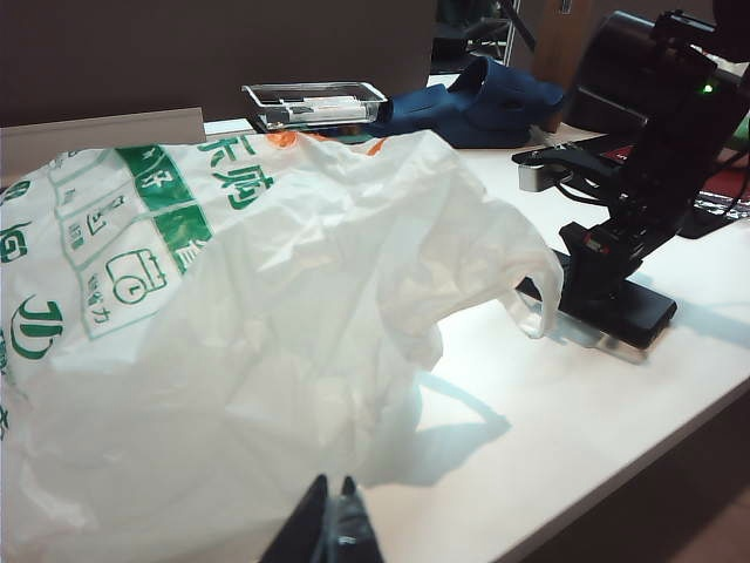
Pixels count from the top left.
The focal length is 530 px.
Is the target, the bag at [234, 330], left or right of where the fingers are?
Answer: I'm going with left.
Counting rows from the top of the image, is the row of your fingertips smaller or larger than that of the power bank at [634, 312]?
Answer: The row number is larger for the fingertips.
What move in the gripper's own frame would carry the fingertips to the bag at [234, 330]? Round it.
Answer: The hand-frame displacement from the fingertips to the bag at [234, 330] is 0.05 metres to the left, 0.05 metres down and 0.12 metres forward.
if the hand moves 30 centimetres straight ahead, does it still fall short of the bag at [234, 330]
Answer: Nope
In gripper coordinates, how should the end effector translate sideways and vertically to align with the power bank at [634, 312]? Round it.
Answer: Move 0.21 metres to the right and 0.16 metres down.
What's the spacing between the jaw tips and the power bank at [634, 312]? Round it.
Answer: Looks like 0.41 metres.
